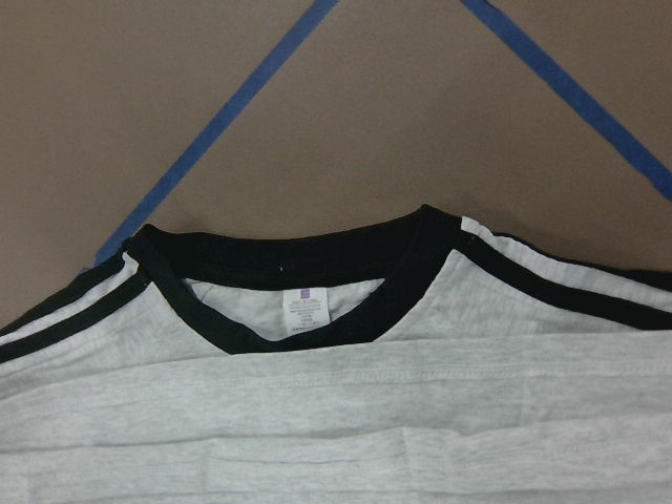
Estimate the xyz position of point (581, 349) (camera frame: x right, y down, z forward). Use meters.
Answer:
(0.121, 0.049, 0.240)

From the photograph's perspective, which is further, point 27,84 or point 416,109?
point 27,84

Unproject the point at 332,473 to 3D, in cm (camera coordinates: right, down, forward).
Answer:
(-0.3, 12.0, 26.2)

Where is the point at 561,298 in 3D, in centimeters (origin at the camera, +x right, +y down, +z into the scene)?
(11.1, 2.4, 24.2)

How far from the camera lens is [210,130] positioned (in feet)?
0.918

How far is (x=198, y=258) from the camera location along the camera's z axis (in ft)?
0.926

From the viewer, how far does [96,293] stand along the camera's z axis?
0.297m

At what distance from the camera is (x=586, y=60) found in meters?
0.235

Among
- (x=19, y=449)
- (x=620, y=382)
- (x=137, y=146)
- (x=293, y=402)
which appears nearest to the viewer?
(x=620, y=382)

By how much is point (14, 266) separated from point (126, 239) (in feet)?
0.288

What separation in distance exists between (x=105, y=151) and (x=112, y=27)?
7.3 centimetres

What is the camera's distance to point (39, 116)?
0.303 metres

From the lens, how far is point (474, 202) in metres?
0.250

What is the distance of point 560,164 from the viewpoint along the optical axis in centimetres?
24.0

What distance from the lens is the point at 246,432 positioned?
0.905 feet

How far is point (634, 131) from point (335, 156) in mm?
147

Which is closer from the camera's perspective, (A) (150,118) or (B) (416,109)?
(B) (416,109)

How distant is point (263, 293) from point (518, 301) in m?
0.137

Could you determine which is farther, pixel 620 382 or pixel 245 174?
pixel 245 174

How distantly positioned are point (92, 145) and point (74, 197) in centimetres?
3.5

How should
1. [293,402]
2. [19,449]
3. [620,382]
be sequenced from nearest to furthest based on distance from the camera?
[620,382]
[293,402]
[19,449]

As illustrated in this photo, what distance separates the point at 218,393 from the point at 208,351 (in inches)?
0.98

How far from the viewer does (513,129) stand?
244 mm
